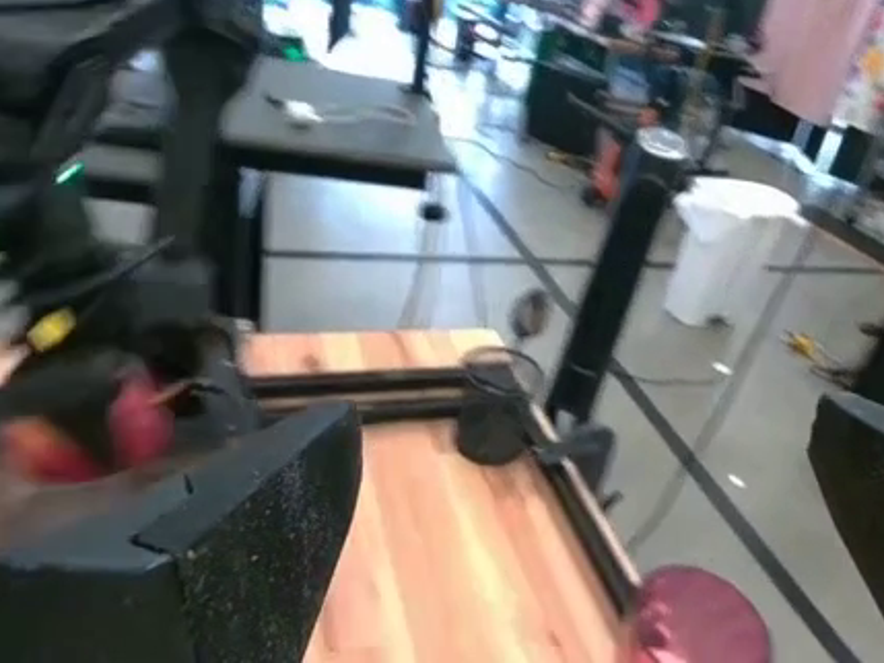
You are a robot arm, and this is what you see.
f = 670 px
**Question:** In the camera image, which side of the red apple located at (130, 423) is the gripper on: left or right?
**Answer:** right

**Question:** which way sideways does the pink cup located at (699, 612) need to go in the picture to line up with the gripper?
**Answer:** left

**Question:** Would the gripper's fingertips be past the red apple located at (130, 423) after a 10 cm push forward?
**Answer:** no

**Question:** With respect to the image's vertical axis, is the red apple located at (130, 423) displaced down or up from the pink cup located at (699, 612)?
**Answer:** up

